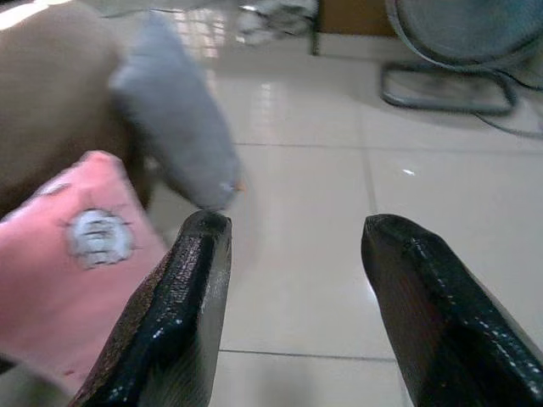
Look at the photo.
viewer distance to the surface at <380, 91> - 106.4 cm
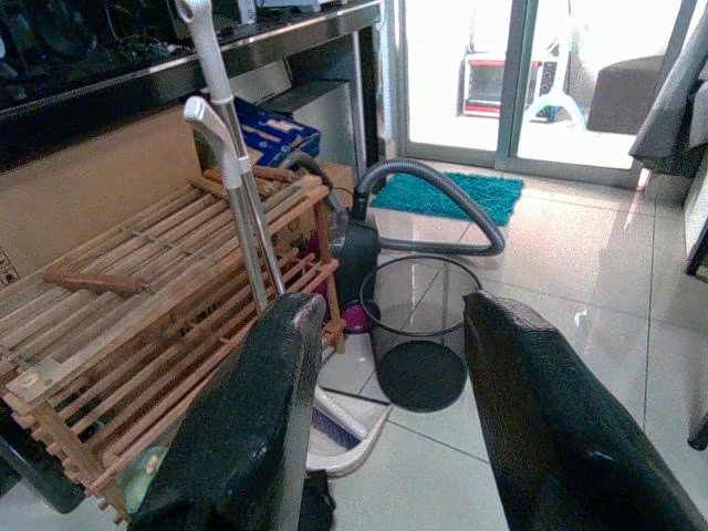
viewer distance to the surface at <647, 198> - 151.1 cm
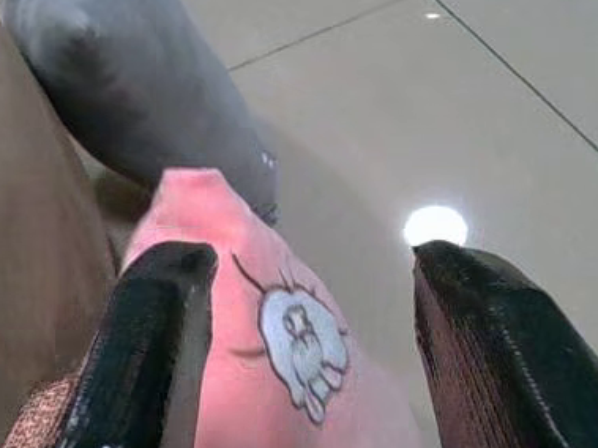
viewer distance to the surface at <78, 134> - 50.4 cm
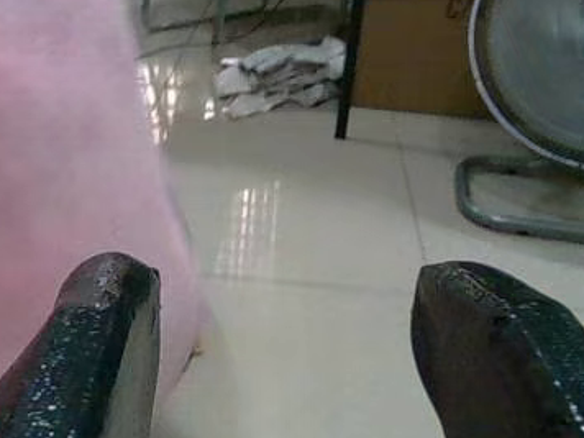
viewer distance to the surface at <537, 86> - 107.9 cm
